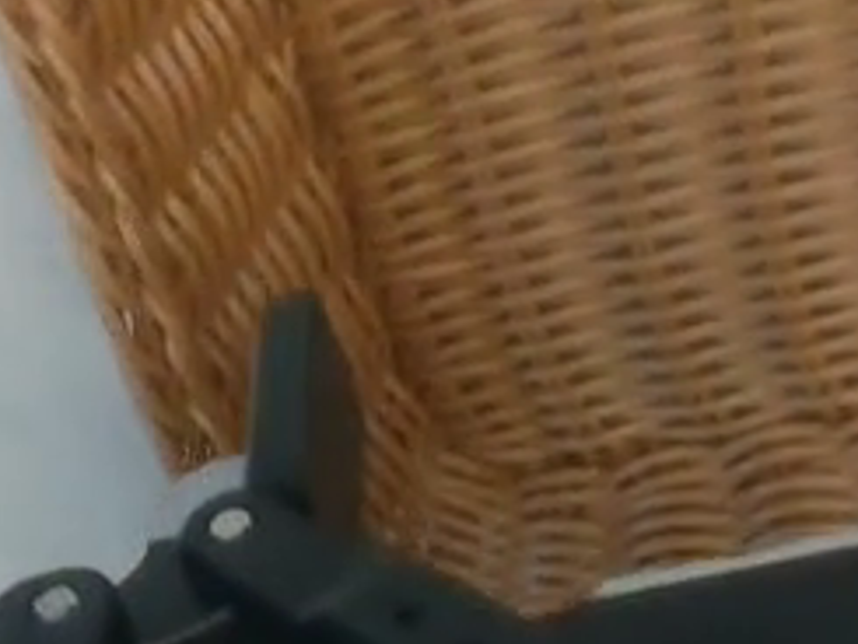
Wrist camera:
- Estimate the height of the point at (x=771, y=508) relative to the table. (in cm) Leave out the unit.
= 2.1
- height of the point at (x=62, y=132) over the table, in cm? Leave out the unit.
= 5.9
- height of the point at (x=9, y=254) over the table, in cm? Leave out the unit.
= 0.0
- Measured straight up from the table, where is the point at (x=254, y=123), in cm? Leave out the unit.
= 2.3
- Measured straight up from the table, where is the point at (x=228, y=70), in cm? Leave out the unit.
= 2.7
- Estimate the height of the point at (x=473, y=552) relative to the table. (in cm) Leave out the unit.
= 2.5
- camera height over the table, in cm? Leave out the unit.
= 36.3
